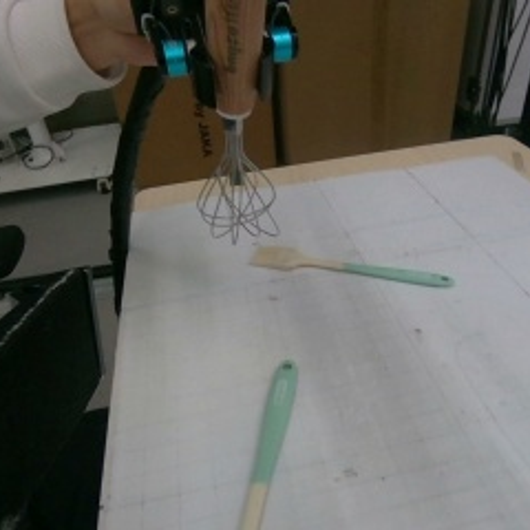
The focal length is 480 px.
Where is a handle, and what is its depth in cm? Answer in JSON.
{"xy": [235, 29], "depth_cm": 19.0}
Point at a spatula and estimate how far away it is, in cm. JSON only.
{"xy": [283, 259], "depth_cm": 50.6}
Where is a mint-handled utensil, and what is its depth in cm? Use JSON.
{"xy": [281, 400], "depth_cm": 35.8}
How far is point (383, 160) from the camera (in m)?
0.72
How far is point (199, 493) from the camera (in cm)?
31.0
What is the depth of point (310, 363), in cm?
39.2
